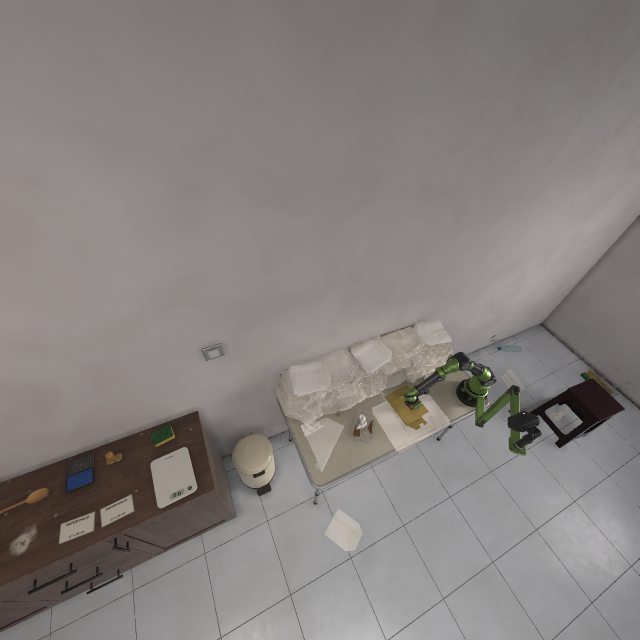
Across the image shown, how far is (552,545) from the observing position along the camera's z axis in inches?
80.12

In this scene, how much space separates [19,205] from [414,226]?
130.2cm

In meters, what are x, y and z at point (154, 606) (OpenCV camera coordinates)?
(-0.921, 1.594, 1.741)

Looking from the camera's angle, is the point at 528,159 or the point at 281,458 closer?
the point at 528,159

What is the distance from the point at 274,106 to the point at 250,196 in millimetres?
248

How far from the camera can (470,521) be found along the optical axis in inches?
82.61

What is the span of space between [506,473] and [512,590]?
693mm

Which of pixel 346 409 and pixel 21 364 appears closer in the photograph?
pixel 21 364

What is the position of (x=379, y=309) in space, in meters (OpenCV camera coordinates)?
(0.331, -0.058, 1.742)

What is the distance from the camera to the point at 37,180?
71.7cm

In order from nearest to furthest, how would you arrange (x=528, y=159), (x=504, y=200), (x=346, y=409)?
(x=528, y=159) < (x=504, y=200) < (x=346, y=409)

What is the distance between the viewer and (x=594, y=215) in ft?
6.746

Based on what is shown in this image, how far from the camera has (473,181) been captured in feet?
4.384

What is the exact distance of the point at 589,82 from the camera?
4.004 feet

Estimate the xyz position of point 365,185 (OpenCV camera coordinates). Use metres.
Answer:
(0.162, -0.479, 1.113)

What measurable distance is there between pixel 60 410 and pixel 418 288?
1758mm

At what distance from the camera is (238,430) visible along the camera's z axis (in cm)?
205.7

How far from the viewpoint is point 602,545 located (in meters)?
2.050

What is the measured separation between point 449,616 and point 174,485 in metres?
1.723

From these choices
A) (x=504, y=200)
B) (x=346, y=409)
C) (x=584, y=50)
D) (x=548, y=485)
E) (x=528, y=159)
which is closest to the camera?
(x=584, y=50)

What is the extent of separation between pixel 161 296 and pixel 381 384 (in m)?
1.280

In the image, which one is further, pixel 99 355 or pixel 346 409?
pixel 346 409

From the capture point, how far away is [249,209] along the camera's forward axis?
38.95 inches
